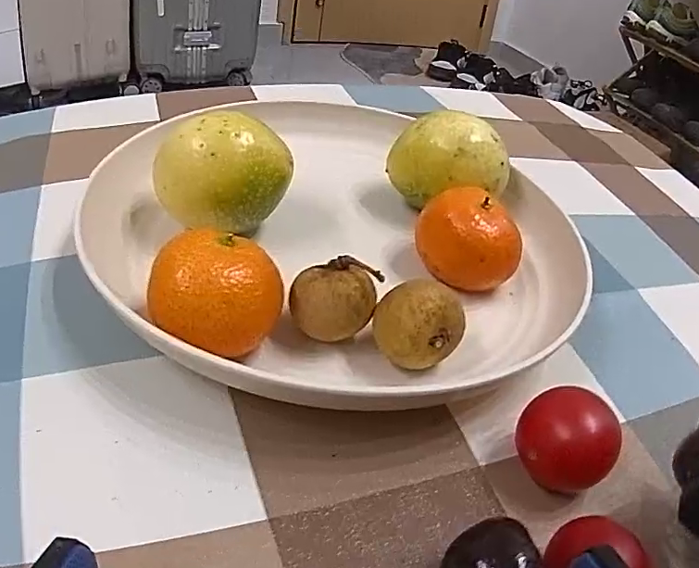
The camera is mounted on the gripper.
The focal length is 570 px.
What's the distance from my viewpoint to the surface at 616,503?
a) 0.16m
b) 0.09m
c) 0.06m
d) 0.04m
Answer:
a
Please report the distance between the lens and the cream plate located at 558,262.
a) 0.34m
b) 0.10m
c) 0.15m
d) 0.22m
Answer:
d
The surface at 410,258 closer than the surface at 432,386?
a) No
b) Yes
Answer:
a
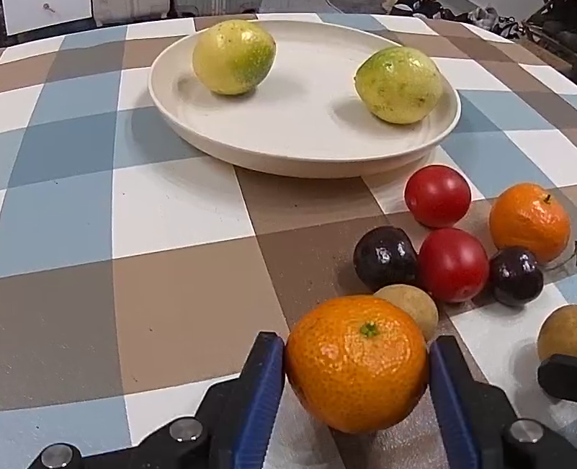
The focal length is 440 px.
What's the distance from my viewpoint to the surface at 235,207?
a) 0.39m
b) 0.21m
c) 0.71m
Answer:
b
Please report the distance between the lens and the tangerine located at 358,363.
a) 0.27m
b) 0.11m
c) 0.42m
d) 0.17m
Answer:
b
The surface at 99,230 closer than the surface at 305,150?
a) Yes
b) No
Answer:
a
